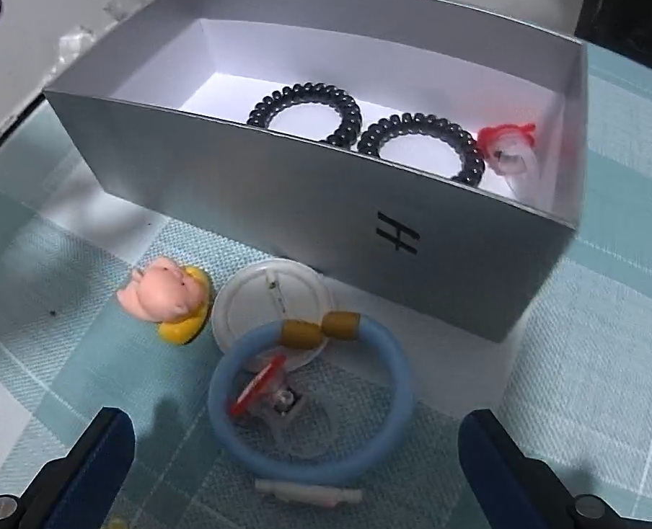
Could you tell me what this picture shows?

An open grey box holding two dark beaded rings and a red and clear pacifier-like item sits on a checked cloth, with a pig figure, a blue ring, a round white item and another red and clear item in front of it.

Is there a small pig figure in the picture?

Yes, there is.

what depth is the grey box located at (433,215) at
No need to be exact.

Around 106 millimetres

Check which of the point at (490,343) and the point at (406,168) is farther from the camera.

The point at (490,343)

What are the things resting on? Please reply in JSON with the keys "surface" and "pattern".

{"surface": "cloth", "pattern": "teal and white checks"}

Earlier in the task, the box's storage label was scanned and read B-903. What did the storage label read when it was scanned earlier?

The storage label read B-903.

